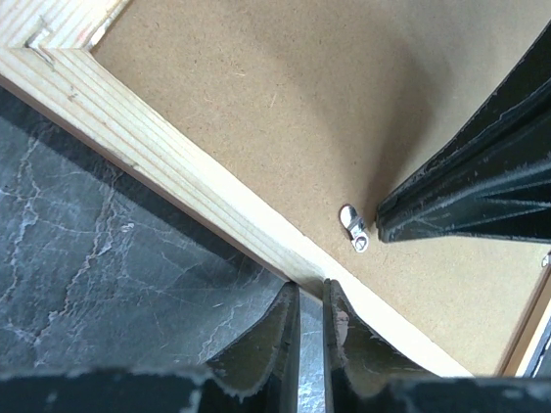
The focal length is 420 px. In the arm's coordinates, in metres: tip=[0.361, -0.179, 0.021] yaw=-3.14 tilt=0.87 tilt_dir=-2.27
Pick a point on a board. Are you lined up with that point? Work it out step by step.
Board: pixel (272, 126)
Spot straight below the gripper: (284, 276)
Gap right in the image: about -0.011 m
Gap up in the image: about 0.055 m
Image right, in the arm's axes = (cos(yaw), sin(yaw)) = (cos(-3.14), sin(-3.14)) = (-1.000, -0.002)
Image up, in the arm's axes = (-sin(yaw), cos(yaw)) = (0.002, -1.000)
Move = gap right * image right + gap up * image up = -0.011 * (-1.000, -0.002) + 0.055 * (0.002, -1.000) = (0.011, -0.055) m
New position = tip + move = (0.361, -0.179) + (0.011, -0.055) = (0.372, -0.234) m
Length of the move = sqrt(0.011^2 + (-0.055)^2) = 0.056 m
Lined up (within 0.02 m)? 0.056 >= 0.02, so no
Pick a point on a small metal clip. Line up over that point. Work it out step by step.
Small metal clip: pixel (352, 222)
Spot straight below the gripper: (284, 276)
Gap right in the image: about 0.027 m
Gap up in the image: about 0.019 m
Image right, in the arm's axes = (cos(yaw), sin(yaw)) = (cos(-3.14), sin(-3.14)) = (-1.000, -0.002)
Image up, in the arm's axes = (-sin(yaw), cos(yaw)) = (0.002, -1.000)
Move = gap right * image right + gap up * image up = 0.027 * (-1.000, -0.002) + 0.019 * (0.002, -1.000) = (-0.027, -0.019) m
New position = tip + move = (0.361, -0.179) + (-0.027, -0.019) = (0.334, -0.198) m
Length of the move = sqrt((-0.027)^2 + (-0.019)^2) = 0.033 m
Lined up before moving (within 0.02 m)? 0.033 >= 0.02, so no
